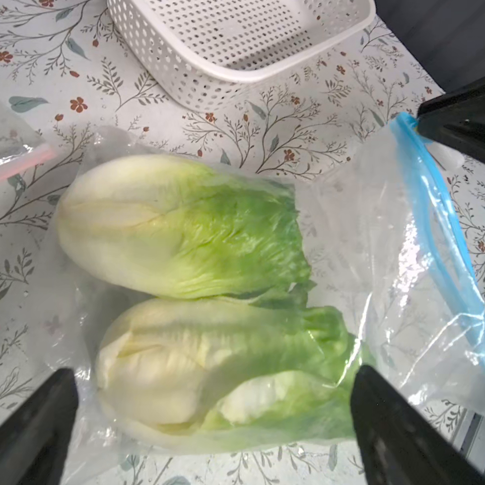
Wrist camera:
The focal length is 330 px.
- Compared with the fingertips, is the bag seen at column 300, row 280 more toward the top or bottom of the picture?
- top
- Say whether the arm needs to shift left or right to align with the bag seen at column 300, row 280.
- right
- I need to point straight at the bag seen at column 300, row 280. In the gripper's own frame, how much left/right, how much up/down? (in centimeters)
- 6.0 cm to the right / 6.3 cm down
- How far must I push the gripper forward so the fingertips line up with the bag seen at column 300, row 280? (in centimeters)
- ~11.5 cm
